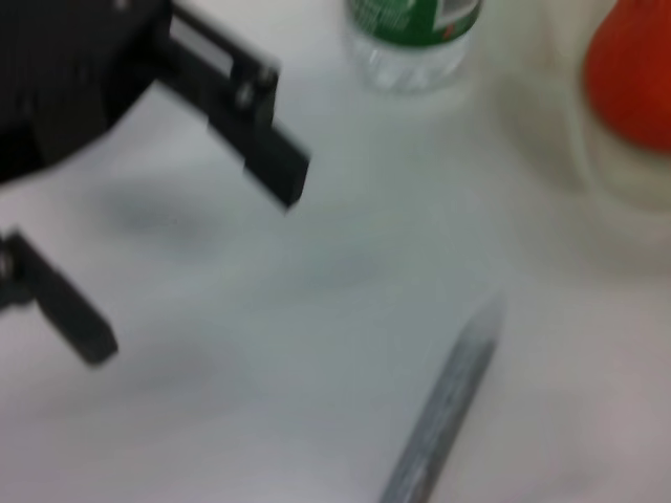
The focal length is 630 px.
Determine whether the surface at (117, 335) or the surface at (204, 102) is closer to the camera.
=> The surface at (204, 102).
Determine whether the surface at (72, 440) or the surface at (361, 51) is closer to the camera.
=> The surface at (72, 440).
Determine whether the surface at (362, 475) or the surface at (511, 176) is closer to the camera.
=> The surface at (362, 475).
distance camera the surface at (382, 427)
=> Approximately 22.8 cm.
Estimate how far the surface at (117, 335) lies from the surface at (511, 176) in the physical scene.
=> Approximately 17.3 cm.
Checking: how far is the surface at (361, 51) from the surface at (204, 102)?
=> Approximately 12.7 cm.
